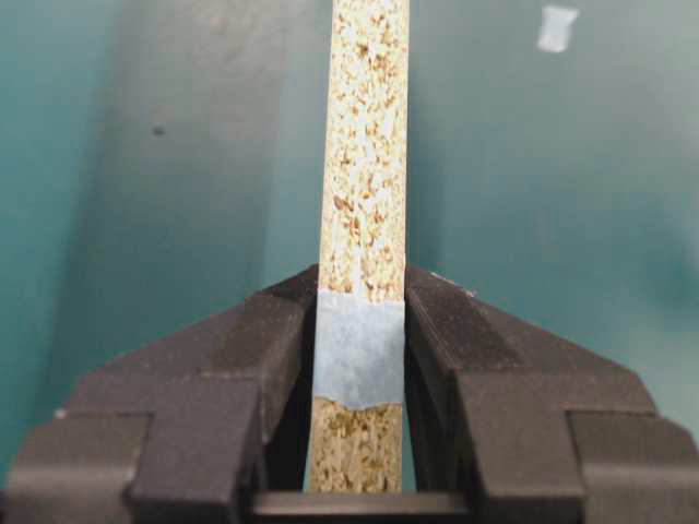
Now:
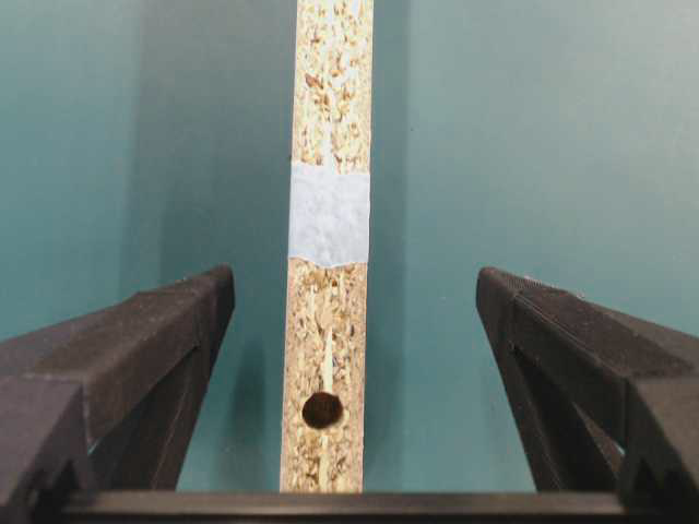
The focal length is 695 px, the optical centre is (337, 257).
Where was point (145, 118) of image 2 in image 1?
hidden
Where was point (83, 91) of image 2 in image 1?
[308, 255]
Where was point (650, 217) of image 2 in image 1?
out of view
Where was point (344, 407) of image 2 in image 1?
out of view
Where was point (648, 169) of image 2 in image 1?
out of view
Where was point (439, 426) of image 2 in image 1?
out of view
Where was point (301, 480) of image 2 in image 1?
out of view
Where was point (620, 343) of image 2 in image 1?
on the gripper
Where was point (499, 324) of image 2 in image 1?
on the gripper
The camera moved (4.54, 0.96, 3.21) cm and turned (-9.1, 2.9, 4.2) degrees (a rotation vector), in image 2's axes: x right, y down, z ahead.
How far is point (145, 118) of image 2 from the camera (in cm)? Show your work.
In image 1: hidden, so can't triangulate
Depth by eye ≈ 18.2 cm
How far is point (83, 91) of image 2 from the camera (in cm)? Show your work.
In image 1: (308, 255)
Lens distortion: small
Corrected for the turn = (308, 255) rotated by (9.1, -2.9, -4.2) degrees = (268, 147)
Disparity in x = 268 − 83 = 185 px
Pixels from centre = 268 − 337 = -69 px
Depth = (focal length × move right − pixels from centre × move ahead) / disparity = (695 × 4.54 − (-69) × 3.21) / 185 = (3155.3 − (-221.49)) / 185 = 3376.79 / 185 = 18.3 cm
